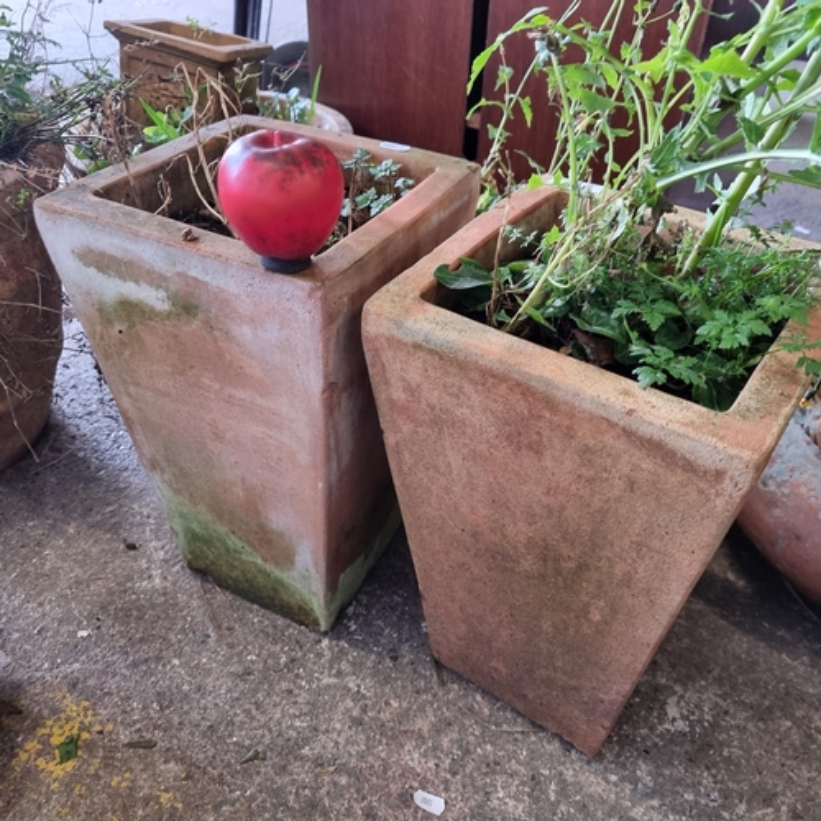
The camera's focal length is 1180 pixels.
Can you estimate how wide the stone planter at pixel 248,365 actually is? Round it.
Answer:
Best guess: 41 cm.
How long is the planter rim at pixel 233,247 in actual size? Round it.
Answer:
close to 44 cm
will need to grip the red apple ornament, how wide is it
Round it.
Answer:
About 11 cm across.
